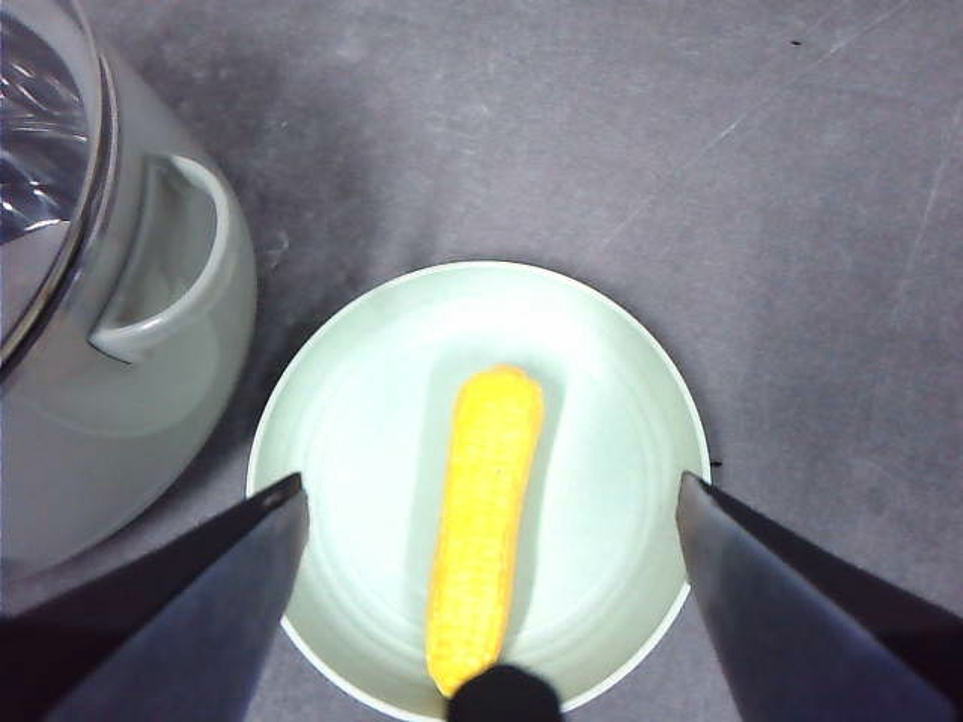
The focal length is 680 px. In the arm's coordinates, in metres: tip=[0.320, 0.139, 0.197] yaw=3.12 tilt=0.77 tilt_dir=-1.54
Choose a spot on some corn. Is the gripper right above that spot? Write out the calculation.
Corn: pixel (497, 429)
Where the gripper would land: (508, 567)
Gap right in the picture ≈ -0.004 m
Gap up in the picture ≈ 0.054 m
Picture right, in the arm's axes = (cos(yaw), sin(yaw)) = (cos(3.12), sin(3.12)) = (-1.000, 0.022)
Picture up, in the arm's axes = (-sin(yaw), cos(yaw)) = (-0.022, -1.000)
Move = gap right × picture right + gap up × picture up = -0.004 × (-1.000, 0.022) + 0.054 × (-0.022, -1.000) = (0.003, -0.054) m
New position = tip + move = (0.320, 0.139) + (0.003, -0.054) = (0.323, 0.085) m
Length of the move = √(0.003² + (-0.054)²) = 0.054 m
Lined up (within 0.02 m)? 0.054 ≥ 0.02, so no
